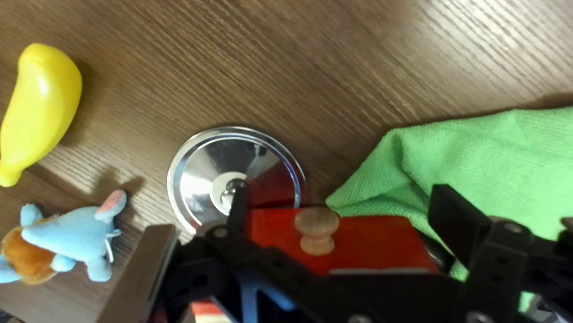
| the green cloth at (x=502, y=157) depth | 19.7 centimeters |
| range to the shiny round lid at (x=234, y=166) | 22.5 centimeters |
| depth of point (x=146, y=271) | 9.1 centimeters |
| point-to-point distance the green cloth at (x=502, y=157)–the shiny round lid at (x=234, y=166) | 16.7 centimeters |
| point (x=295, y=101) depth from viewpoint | 20.6 centimeters |
